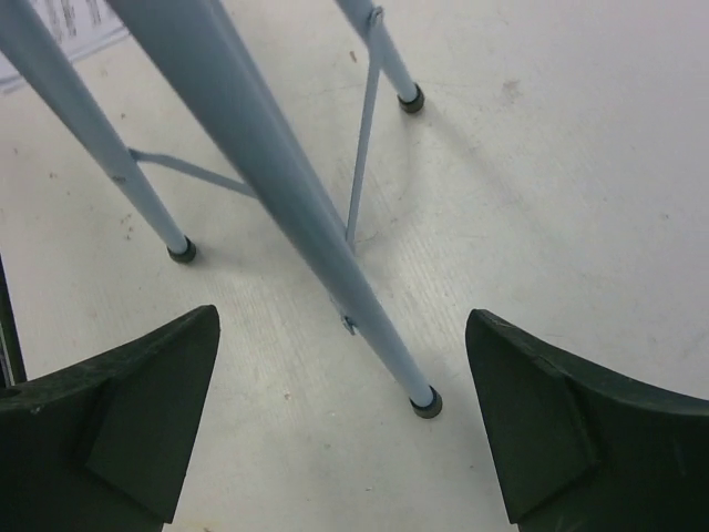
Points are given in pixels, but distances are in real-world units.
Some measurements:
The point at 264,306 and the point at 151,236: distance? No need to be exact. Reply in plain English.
Straight line: 5 inches.
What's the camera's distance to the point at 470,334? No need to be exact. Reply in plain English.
It's about 6 inches away.
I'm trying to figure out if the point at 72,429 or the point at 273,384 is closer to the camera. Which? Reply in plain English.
I'd say the point at 72,429.
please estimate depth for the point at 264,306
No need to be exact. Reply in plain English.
Estimated at 13 inches.
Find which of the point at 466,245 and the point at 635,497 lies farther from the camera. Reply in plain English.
The point at 466,245, by depth.
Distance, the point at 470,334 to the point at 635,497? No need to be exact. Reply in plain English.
Roughly 3 inches.
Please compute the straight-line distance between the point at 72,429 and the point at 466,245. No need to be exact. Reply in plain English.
Looks like 11 inches.
